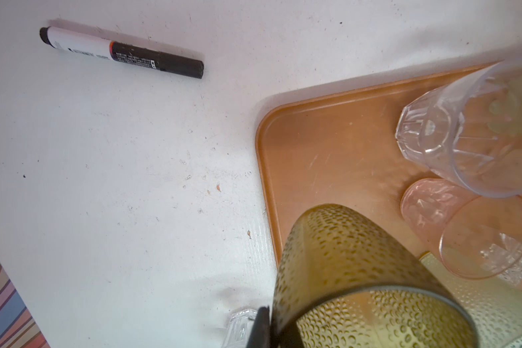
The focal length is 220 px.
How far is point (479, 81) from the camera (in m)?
0.134
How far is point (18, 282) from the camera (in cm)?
29.7
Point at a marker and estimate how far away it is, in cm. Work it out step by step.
Pixel: (93, 46)
Endpoints: (40, 34), (203, 72)
Apparent span = √((203 − 40)² + (72 − 34)²) = 167 px
Real span ≈ 14.6 cm
Depth = focal length × real span / apparent span = 220 × 14.6 / 167 = 19.2 cm
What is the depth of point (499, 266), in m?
0.183
